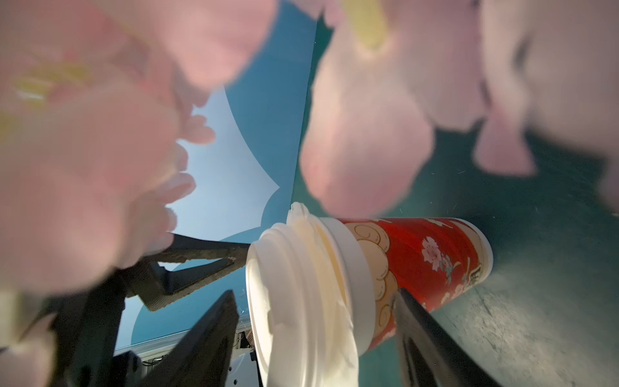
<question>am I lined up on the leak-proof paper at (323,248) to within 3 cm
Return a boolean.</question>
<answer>true</answer>
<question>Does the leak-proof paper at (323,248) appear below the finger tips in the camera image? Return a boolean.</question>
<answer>False.</answer>
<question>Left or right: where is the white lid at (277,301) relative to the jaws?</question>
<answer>Looks like left.</answer>
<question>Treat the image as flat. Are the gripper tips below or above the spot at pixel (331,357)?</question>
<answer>In the image, the gripper tips are above the spot at pixel (331,357).</answer>
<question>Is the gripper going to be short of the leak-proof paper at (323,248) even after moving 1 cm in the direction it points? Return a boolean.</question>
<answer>true</answer>
